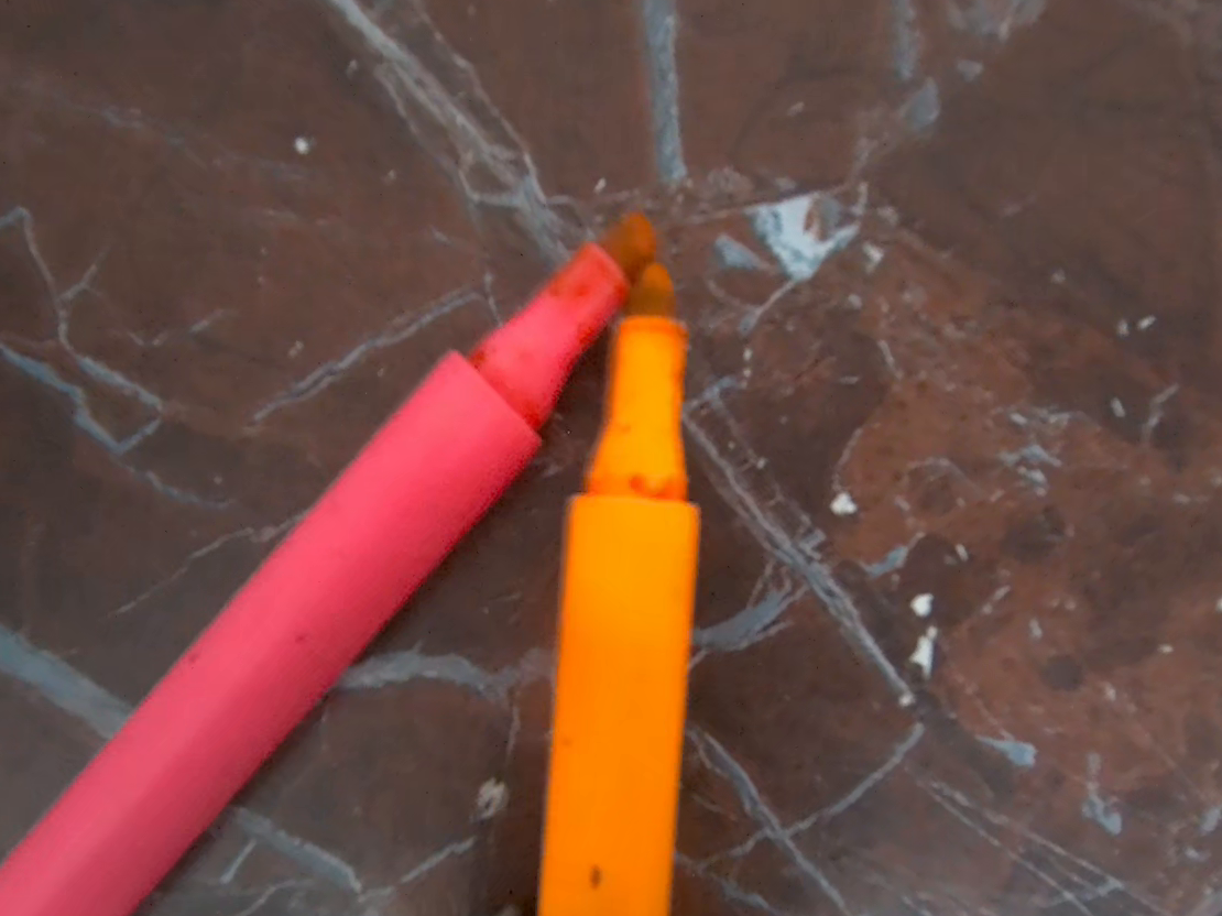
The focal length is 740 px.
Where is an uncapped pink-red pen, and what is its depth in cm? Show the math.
Pixel: (271, 642)
Edge pixels: (237, 595), (336, 682)
Apparent size = sqrt((336 - 237)**2 + (682 - 595)**2) = 132 px
Actual size ~ 1.6 cm
Distance = focal length * actual size / apparent size = 740 * 1.6 / 132 = 9.0 cm
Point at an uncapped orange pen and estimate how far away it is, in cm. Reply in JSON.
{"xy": [618, 653], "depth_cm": 7.9}
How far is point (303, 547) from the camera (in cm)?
9.1
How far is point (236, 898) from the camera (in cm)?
10.1
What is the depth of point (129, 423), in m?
0.10
